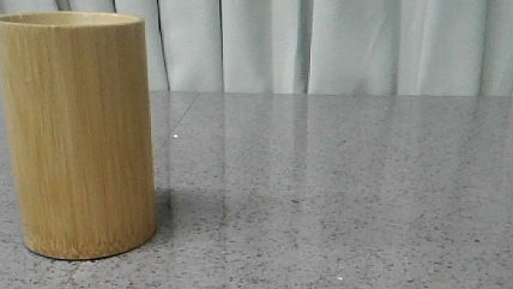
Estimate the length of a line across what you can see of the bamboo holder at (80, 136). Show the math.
Physical size ≈ 7.9 cm
Edge pixels: (9, 141), (151, 125)
Size in the image = sqrt((151 - 9)^2 + (141 - 125)^2) = 143 px
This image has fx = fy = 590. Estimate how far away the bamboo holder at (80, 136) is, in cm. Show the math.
Depth = focal length * physical size / size in the image = 590 * 7.9 / 143 = 32.6 cm
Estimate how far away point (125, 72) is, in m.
0.317
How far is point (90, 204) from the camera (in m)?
0.330
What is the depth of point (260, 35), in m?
0.735
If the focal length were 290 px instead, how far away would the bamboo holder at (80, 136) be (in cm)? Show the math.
Depth = focal length * physical size / size in the image = 290 * 7.9 / 143 = 16.0 cm
